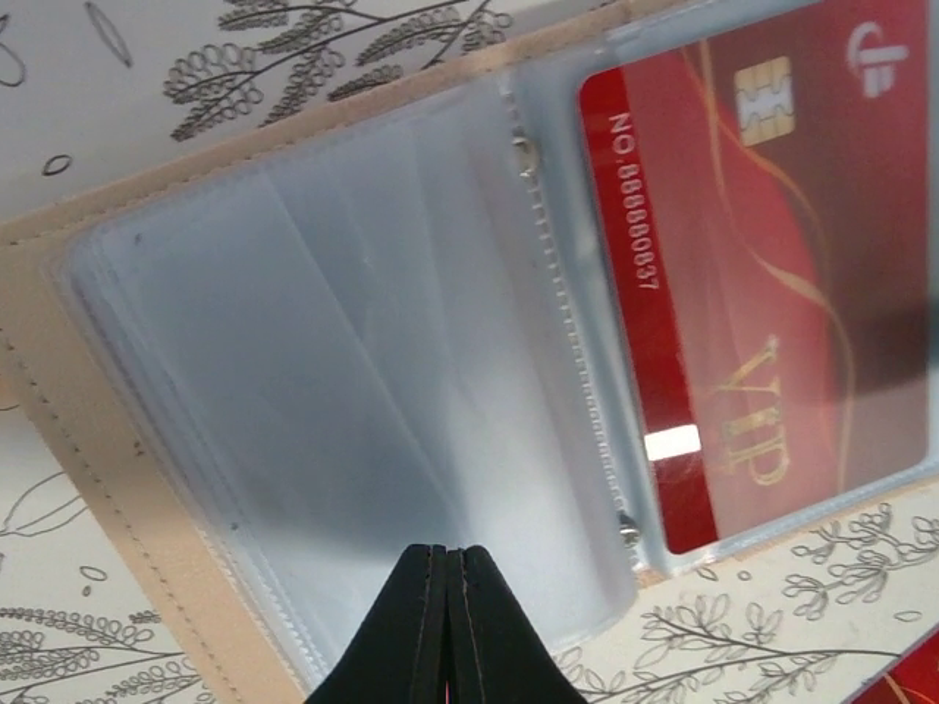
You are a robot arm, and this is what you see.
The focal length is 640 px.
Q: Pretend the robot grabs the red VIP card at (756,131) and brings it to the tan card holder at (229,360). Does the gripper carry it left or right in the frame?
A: Left.
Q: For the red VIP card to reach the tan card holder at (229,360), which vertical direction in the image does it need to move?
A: Down.
